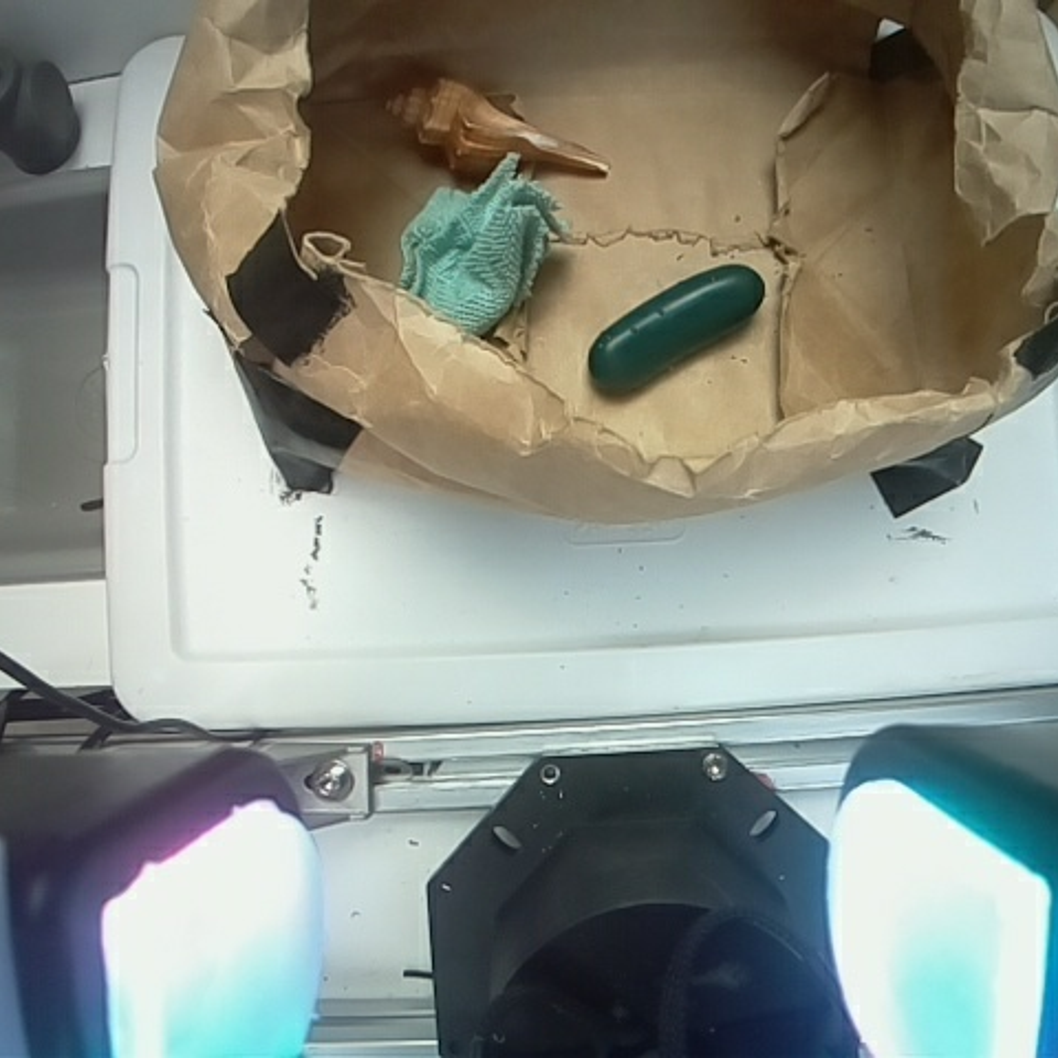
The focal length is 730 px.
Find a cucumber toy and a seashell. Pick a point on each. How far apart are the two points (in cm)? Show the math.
Cucumber toy: pixel (677, 329), depth ≈ 26.9 cm
Seashell: pixel (479, 133), depth ≈ 26.6 cm
Offset across the image ≈ 10.4 cm
Depth offset = 26.9 - 26.6 = 0.3 cm
Straight-line distance = √(offset across the image² + depth offset²) = √(10.4² + 0.3²) = 10.4 cm
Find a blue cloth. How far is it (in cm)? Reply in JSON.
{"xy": [479, 245], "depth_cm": 26.2}
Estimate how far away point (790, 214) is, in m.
0.281
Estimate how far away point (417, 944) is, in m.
0.276
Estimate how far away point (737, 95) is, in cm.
28.8
